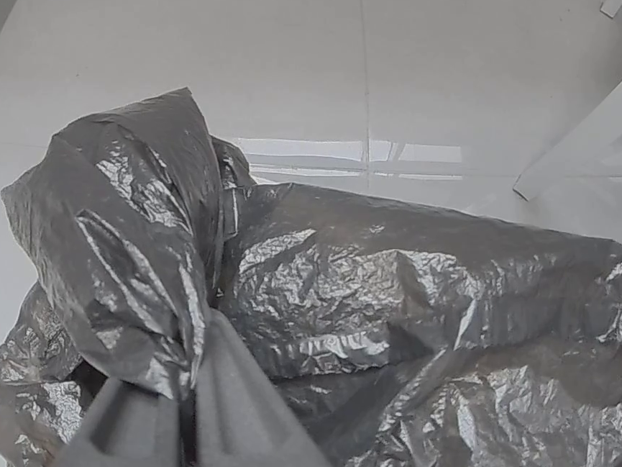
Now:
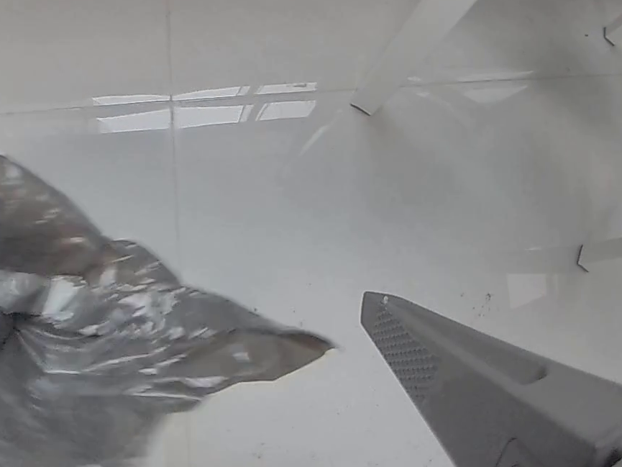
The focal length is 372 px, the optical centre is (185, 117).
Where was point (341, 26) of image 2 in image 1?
[511, 117]
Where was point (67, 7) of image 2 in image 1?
[280, 75]
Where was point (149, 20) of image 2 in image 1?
[351, 96]
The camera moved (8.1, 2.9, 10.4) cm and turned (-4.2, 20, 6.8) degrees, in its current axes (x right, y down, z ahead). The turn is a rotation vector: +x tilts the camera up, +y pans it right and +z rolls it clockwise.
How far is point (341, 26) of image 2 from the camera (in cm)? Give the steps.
Match in image 1: (511, 117)
Lens distortion: too large to triangulate
Depth by eye ≈ 39.8 cm
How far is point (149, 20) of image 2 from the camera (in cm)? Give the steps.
Match in image 1: (351, 96)
Lens distortion: too large to triangulate
Depth by eye ≈ 41.4 cm
